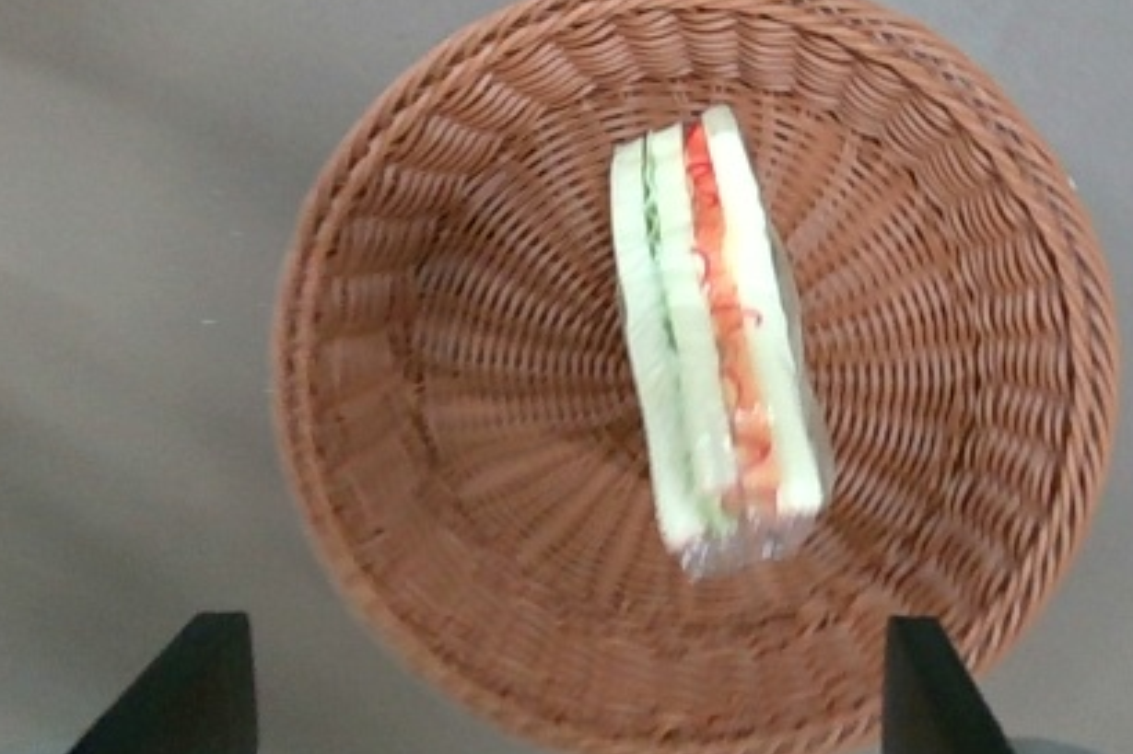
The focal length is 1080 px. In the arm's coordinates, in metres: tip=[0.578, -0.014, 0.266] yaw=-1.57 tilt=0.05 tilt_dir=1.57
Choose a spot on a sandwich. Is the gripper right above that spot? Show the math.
Sandwich: pixel (714, 341)
Where the gripper would land: (640, 370)
Gap right in the image ≈ 0.022 m
Gap up in the image ≈ 0.009 m
Image right, in the arm's axes = (cos(yaw), sin(yaw)) = (cos(-1.57), sin(-1.57)) = (0.001, -1.000)
Image up, in the arm's axes = (-sin(yaw), cos(yaw)) = (1.000, 0.001)
Move = gap right * image right + gap up * image up = 0.022 * (0.001, -1.000) + 0.009 * (1.000, 0.001) = (0.009, -0.022) m
New position = tip + move = (0.578, -0.014) + (0.009, -0.022) = (0.587, -0.036) m
Length of the move = sqrt(0.009^2 + (-0.022)^2) = 0.024 m
Lined up (within 0.02 m)? 0.024 >= 0.02, so no
